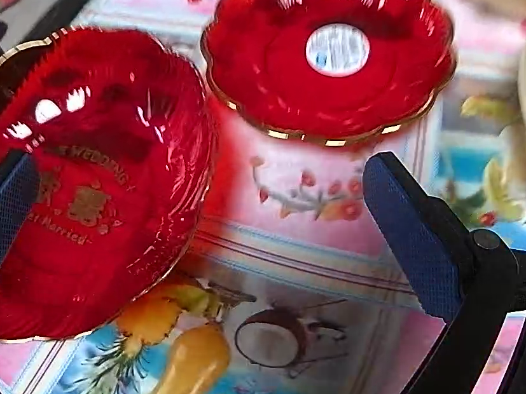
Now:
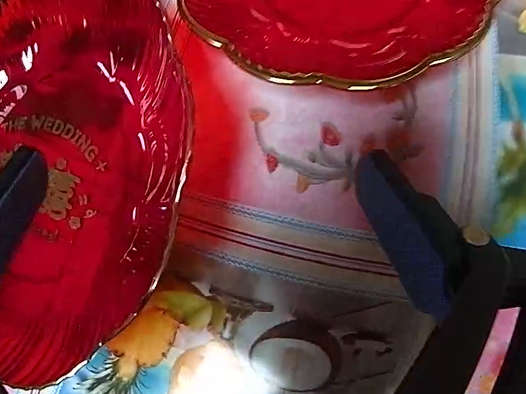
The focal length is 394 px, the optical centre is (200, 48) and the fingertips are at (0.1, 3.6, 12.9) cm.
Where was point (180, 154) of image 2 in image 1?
[200, 183]
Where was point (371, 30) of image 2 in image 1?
[346, 107]
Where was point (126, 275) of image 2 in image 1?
[141, 270]
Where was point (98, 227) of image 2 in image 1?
[123, 233]
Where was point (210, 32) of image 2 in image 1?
[229, 97]
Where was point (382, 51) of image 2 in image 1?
[351, 122]
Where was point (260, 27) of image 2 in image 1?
[264, 97]
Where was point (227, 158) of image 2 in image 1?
[229, 190]
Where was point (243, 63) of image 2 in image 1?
[251, 121]
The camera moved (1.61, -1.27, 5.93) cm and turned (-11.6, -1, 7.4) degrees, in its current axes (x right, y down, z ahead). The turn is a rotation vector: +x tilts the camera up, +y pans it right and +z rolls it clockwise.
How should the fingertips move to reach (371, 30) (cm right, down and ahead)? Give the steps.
In image 1: (346, 107)
Lens distortion: too large to triangulate
Depth ≈ 15.9 cm
Right of the camera ≈ 7.4 cm
Down from the camera ≈ -0.8 cm
From the fingertips = (right, down, depth) − fingertips = (7.4, -0.8, 15.9) − (0.1, 3.6, 12.9) = (7.3, -4.4, 3.0) cm
Between the fingers? no
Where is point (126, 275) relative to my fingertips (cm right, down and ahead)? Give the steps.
In image 1: (141, 270)
Lens distortion: large, but it has little effect on this depth
With the camera's turn undone = (141, 270) rotated by (11.6, 1, -7.4) degrees = (174, 179)
Parallax in y = 179 − 275 = -96 px
Pixels from centre = 179 − 48 = 131 px
Depth = (focal length × move down − pixels from centre × move ahead) ÷ parallax = (394 × (-1.27) − 131 × 5.93) ÷ (-96) = (-500.38 − 776.83) ÷ (-96) = -1277.21 ÷ (-96) = 13.3 cm
Right of the camera ≈ -2.9 cm
Down from the camera ≈ 8.8 cm
From the fingertips = (right, down, depth) − fingertips = (-2.9, 8.8, 13.3) − (0.1, 3.6, 12.9) = (-3.0, 5.2, 0.4) cm
Between the fingers? no
